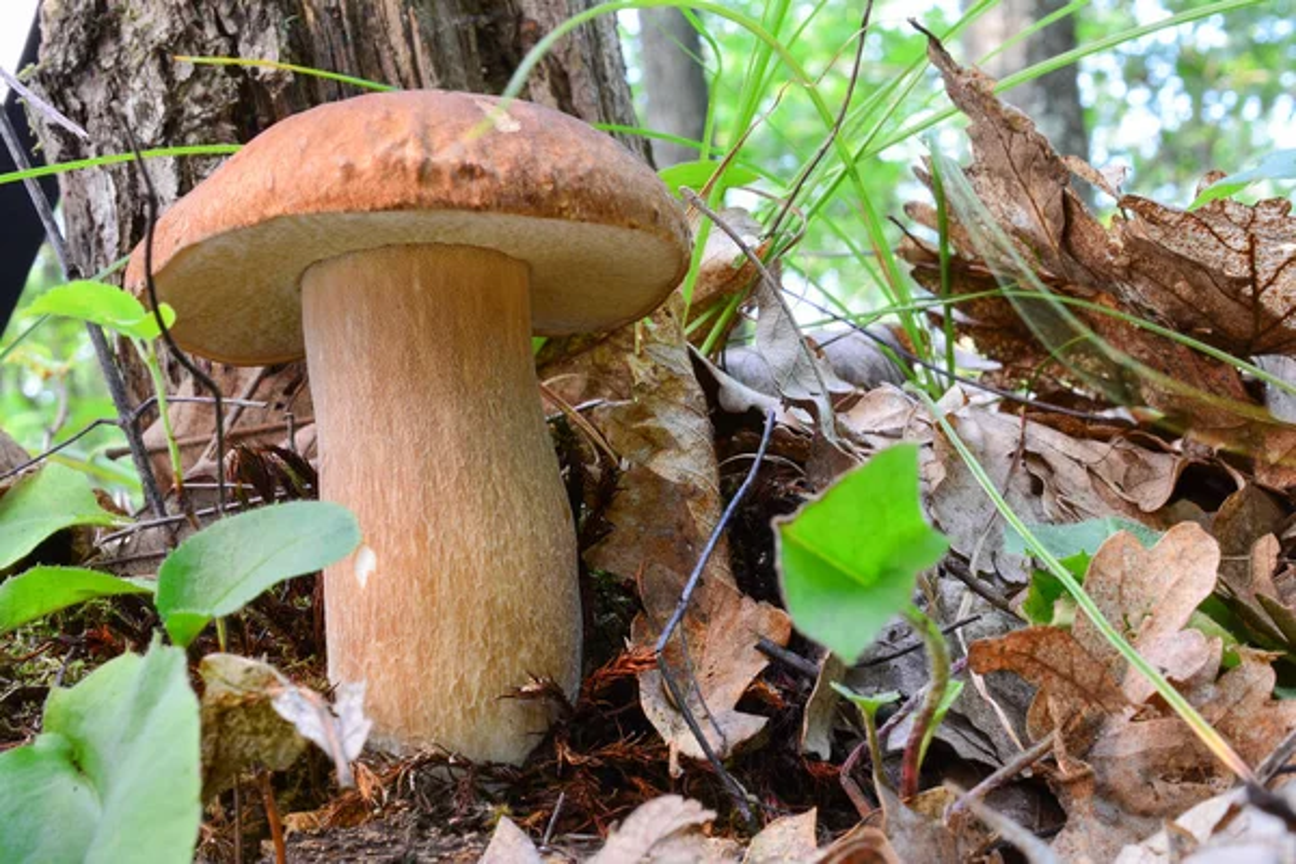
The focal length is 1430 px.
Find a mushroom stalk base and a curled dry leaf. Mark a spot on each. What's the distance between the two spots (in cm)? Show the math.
Mushroom stalk base: at (441, 497), depth: about 30.3 cm
Curled dry leaf: at (670, 525), depth: about 32.6 cm
Offset across the image: about 5.0 cm
Depth offset = 32.6 - 30.3 = 2.3 cm
Total distance = sqrt(offset across the image^2 + depth offset^2) = sqrt(5.0^2 + 2.3^2) = 5.5 cm
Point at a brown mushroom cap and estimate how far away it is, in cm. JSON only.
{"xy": [413, 199], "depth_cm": 26.1}
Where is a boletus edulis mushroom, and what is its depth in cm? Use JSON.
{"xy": [426, 370], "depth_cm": 30.6}
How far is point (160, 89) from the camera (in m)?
0.384
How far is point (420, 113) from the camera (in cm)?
27.0
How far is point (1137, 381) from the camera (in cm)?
36.4
